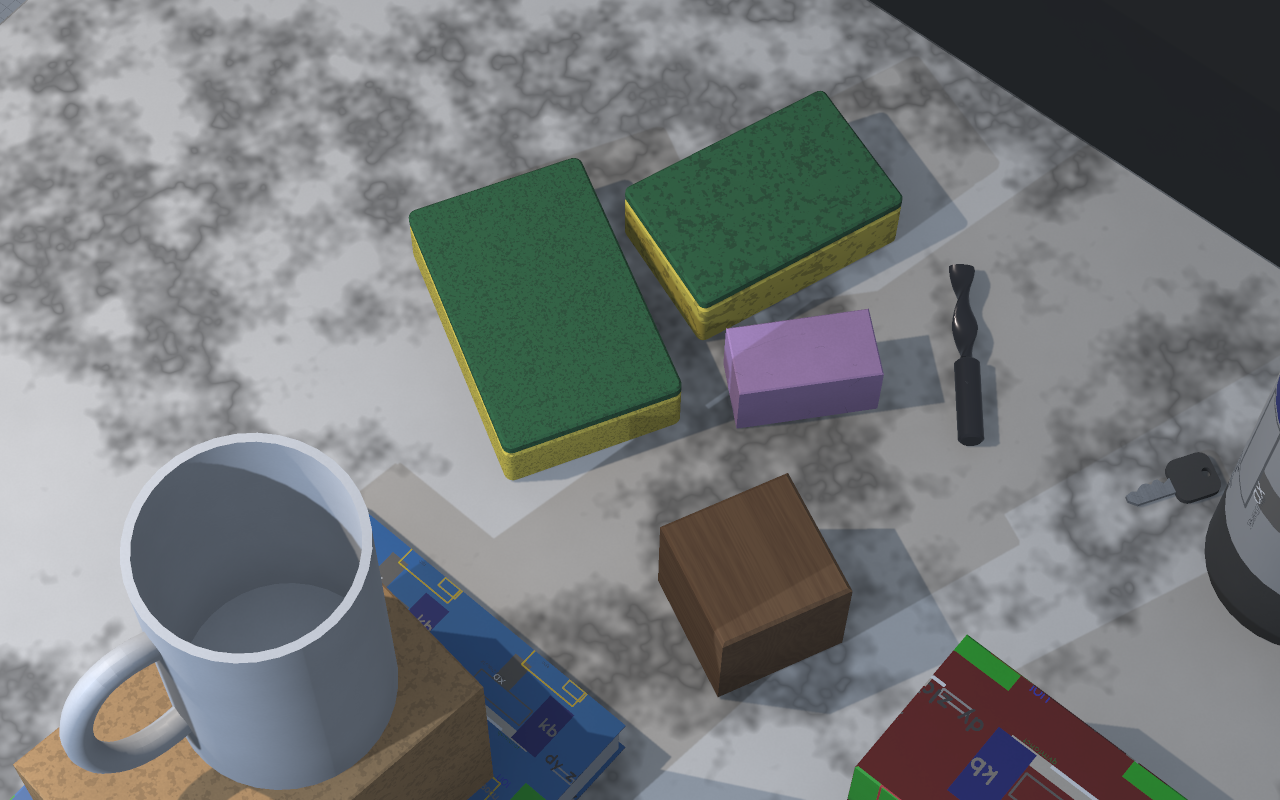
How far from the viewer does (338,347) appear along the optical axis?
1093mm

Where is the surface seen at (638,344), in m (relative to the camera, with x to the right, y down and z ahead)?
(-0.001, -0.021, 1.060)

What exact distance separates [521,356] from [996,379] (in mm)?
190

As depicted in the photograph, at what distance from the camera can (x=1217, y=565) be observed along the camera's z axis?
1038 millimetres

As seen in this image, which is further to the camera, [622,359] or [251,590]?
[622,359]

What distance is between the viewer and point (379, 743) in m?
0.897

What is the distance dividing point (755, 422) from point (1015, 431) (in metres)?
0.102

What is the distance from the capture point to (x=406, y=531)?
41.62 inches

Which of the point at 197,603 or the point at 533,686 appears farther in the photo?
the point at 533,686

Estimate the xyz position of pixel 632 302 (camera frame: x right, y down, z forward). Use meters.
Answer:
(-0.003, -0.038, 1.068)

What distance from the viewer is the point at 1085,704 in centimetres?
102.8

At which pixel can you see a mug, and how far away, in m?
(249,586), 0.914 m

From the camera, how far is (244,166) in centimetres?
113.1

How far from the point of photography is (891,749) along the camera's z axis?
94.4 centimetres

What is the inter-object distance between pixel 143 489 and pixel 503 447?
247mm

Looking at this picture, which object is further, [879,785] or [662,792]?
[662,792]

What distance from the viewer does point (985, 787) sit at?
93.8 centimetres

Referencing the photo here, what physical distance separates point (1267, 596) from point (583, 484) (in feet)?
0.859
